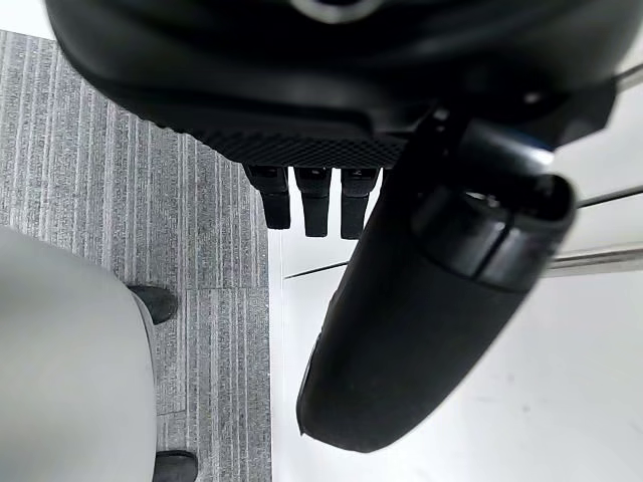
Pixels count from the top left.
What's the camera's distance to the spot at pixel (x=333, y=406)? Give it in meters. Format: JSON Answer: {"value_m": 0.062}
Tell me how much more distant the spot at pixel (x=47, y=154) is than the spot at pixel (x=424, y=465). Give it in meters. Format: JSON Answer: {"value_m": 0.270}
camera to the spot at pixel (x=52, y=446) longer than camera to the spot at pixel (x=591, y=122)? Format: JSON Answer: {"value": true}
How far is the spot at pixel (x=358, y=189) from me, looking through this camera? Give it in meters. Format: JSON Answer: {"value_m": 0.121}
